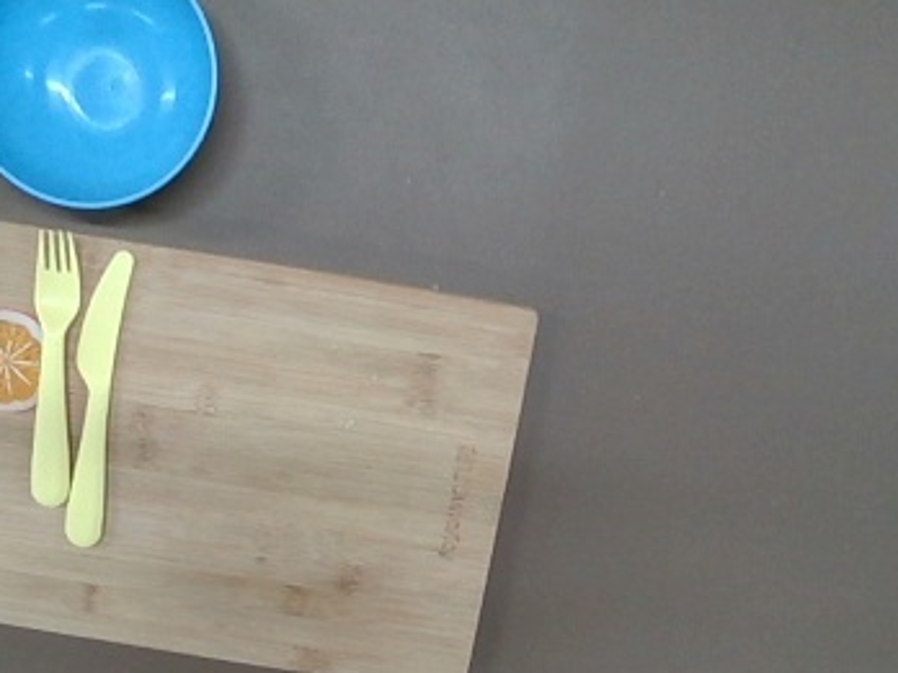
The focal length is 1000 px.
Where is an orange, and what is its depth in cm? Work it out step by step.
Pixel: (3, 339)
Edge pixels: (0, 310), (0, 408)
Apparent size = 408 - 310 = 98 px
Physical size: about 5.6 cm
Distance = focal length * physical size / apparent size = 1000 * 5.6 / 98 = 57.1 cm
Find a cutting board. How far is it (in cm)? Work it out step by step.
Pixel: (313, 424)
Edge pixels: (195, 653), (258, 263)
Apparent size = sqrt((258 - 195)^2 + (653 - 263)^2) = 395 px
Physical size: about 23.7 cm
Distance = focal length * physical size / apparent size = 1000 * 23.7 / 395 = 60.0 cm
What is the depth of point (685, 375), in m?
0.59
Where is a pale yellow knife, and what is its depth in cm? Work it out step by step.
Pixel: (99, 333)
Edge pixels: (77, 545), (110, 261)
Apparent size = sqrt((110 - 77)^2 + (545 - 261)^2) = 286 px
Physical size: about 16.7 cm
Distance = focal length * physical size / apparent size = 1000 * 16.7 / 286 = 58.4 cm
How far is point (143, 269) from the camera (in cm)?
56.3
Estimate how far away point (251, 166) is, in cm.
56.8
